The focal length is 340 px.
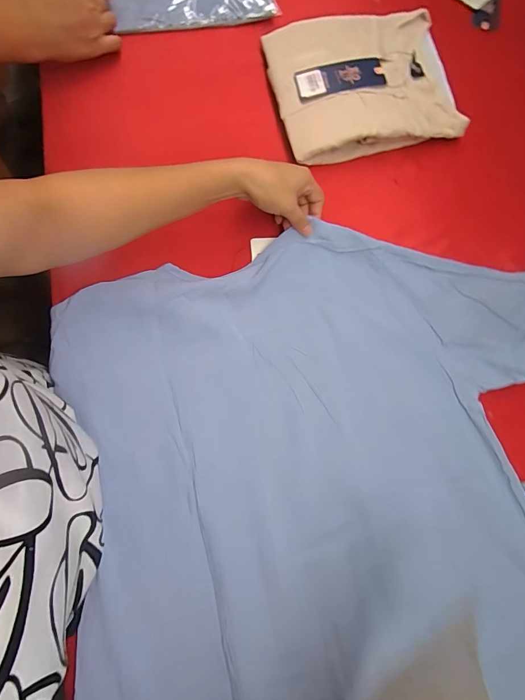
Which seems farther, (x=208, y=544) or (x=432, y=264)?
(x=432, y=264)

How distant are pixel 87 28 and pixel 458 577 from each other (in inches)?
30.95

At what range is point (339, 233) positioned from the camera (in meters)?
0.44

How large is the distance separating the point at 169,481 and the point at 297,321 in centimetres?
24.0

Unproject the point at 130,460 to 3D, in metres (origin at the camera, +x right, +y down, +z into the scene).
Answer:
(-0.154, 0.119, 0.395)

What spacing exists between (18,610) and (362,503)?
1.078 ft

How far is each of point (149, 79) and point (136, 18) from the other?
88mm

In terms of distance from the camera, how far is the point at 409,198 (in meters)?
0.48

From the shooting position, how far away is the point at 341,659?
1.309 feet

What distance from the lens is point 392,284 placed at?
45.8cm

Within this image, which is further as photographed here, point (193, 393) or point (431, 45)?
point (431, 45)

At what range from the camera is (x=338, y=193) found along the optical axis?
45.3 centimetres

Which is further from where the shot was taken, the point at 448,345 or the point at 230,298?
the point at 448,345

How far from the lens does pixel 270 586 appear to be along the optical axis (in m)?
0.40

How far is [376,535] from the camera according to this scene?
0.42 m

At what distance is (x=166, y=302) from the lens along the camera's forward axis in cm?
39.8

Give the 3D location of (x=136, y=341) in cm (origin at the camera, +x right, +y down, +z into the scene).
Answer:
(-15.5, -1.6, 40.1)

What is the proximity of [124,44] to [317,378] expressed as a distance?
1.787ft

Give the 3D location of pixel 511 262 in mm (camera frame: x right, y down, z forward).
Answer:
(326, -125, 481)

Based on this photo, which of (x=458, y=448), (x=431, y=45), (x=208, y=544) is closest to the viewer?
(x=208, y=544)

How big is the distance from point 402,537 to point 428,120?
52.0 cm

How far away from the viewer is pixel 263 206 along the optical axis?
1.251 feet

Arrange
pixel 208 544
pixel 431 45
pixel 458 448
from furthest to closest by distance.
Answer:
pixel 431 45, pixel 458 448, pixel 208 544
